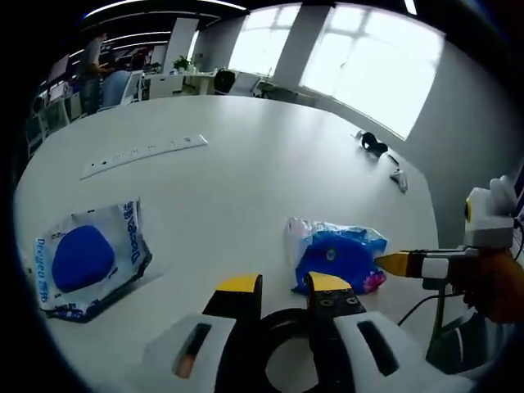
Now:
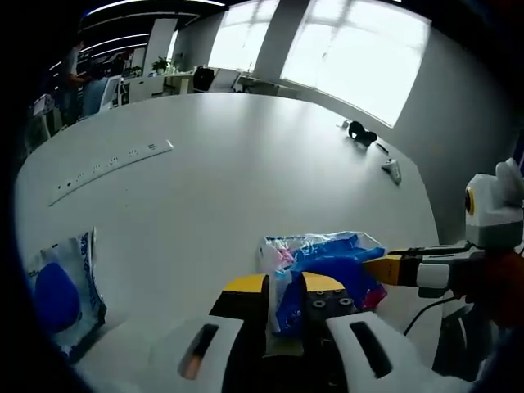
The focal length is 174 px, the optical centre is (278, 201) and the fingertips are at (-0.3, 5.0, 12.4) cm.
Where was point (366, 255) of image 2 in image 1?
[372, 245]
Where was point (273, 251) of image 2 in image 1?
[300, 225]
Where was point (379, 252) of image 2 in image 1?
[382, 242]
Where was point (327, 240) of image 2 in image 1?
[341, 229]
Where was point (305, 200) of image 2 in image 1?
[322, 197]
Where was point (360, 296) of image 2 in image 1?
[362, 277]
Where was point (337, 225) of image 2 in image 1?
[349, 221]
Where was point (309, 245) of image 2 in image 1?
[327, 230]
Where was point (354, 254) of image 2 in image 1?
[362, 241]
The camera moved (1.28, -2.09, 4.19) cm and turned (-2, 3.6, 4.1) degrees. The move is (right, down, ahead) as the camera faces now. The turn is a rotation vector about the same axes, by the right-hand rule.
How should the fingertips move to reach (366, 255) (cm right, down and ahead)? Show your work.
Match in image 1: (372, 245)
Lens distortion: too large to triangulate
Estimated depth ≈ 16.3 cm
Right of the camera ≈ 9.4 cm
Down from the camera ≈ 5.8 cm
Offset = (right, down, depth) − fingertips = (9.4, 5.8, 16.3) − (-0.3, 5.0, 12.4) = (9.7, 0.8, 3.9) cm
Is that point where the fingertips would close? no
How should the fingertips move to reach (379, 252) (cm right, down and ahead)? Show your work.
Match in image 1: (382, 242)
Lens distortion: too large to triangulate
Estimated depth ≈ 16.4 cm
Right of the camera ≈ 11.3 cm
Down from the camera ≈ 5.7 cm
Offset = (right, down, depth) − fingertips = (11.3, 5.7, 16.4) − (-0.3, 5.0, 12.4) = (11.6, 0.7, 4.0) cm
Is that point where the fingertips would close? no
